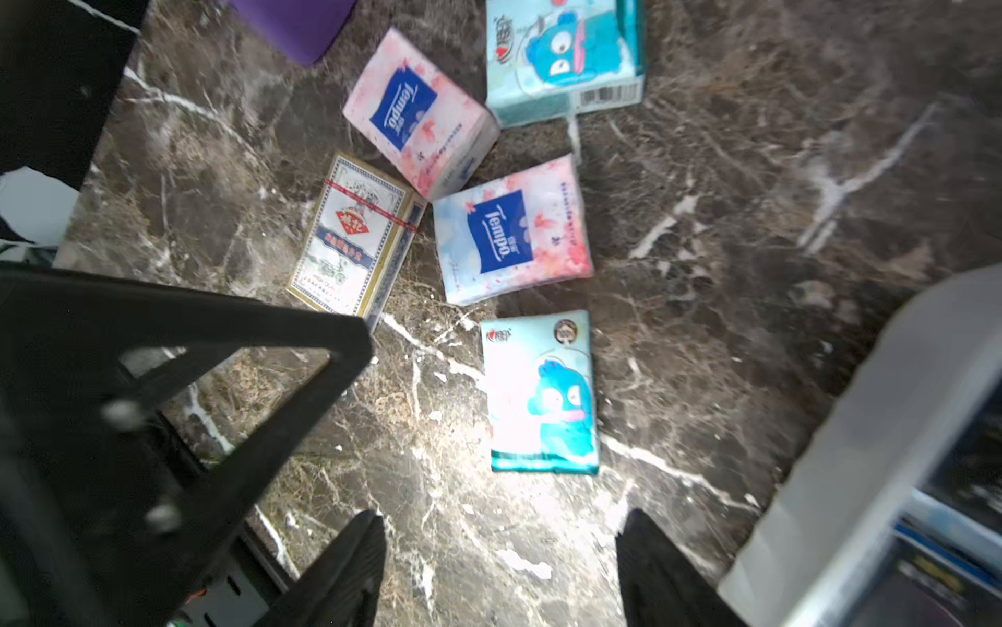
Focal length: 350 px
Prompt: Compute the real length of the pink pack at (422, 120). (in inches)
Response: 3

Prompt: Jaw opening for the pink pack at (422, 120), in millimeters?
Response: 49

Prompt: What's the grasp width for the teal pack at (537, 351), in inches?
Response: 2

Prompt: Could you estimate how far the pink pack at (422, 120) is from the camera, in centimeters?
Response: 18

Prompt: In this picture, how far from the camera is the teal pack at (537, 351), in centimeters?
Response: 17

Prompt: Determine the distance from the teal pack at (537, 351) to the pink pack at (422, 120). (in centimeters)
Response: 12

